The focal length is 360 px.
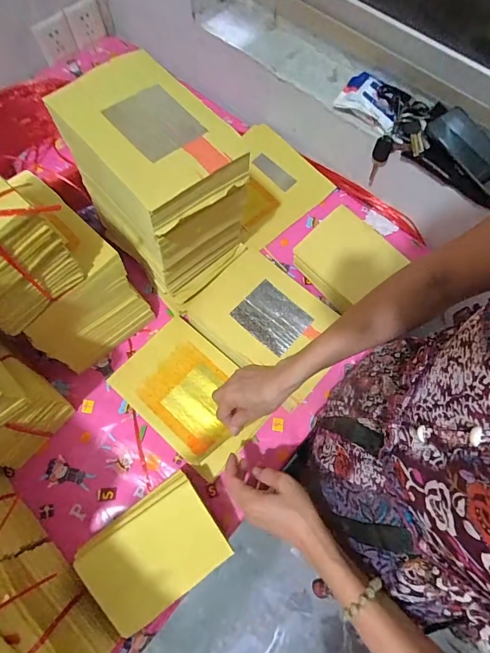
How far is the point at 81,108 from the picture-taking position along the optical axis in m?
0.457

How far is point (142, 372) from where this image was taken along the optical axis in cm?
58.7

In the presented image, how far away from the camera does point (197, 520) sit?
460 millimetres

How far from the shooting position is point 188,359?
604 millimetres

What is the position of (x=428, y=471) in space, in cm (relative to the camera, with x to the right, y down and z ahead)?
(13.7, 10.9, 26.7)

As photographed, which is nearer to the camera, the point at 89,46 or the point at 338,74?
the point at 338,74

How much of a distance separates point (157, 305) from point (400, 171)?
0.501 meters

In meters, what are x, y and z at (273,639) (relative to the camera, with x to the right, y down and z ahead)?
(0.088, 0.962, 1.097)

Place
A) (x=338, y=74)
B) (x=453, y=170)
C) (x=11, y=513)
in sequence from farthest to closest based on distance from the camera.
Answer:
(x=338, y=74) → (x=453, y=170) → (x=11, y=513)

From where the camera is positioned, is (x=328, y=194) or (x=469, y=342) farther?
(x=328, y=194)

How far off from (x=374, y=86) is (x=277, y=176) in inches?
9.20

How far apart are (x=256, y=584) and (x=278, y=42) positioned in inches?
58.24

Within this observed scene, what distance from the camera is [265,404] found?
472 millimetres

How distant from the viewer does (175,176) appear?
17.22 inches

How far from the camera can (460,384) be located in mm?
256

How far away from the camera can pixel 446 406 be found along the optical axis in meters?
0.271

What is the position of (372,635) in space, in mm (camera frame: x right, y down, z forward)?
(115, 279, 322)

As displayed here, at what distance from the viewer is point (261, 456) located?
0.568m

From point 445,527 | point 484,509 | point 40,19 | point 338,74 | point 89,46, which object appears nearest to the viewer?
point 484,509

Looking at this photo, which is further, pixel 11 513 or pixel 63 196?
pixel 63 196

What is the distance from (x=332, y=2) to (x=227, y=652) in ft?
5.422

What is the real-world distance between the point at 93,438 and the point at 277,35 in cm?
89.0

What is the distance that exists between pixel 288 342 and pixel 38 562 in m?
0.447
